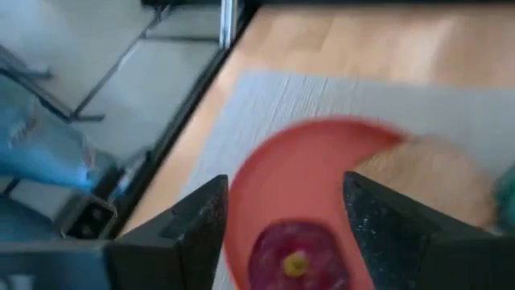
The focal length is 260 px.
Could you estimate how far the toast is from the gripper's fingertips in each direction? Please give signed x, y, z in inches, where the axes are x forward, y right, z down.
Answer:
(3.7, 4.9, 0.2)
Vector, fingertips to the apple, camera axes x forward, y right, z down, inches.
Answer:
(1.9, 0.5, 2.0)
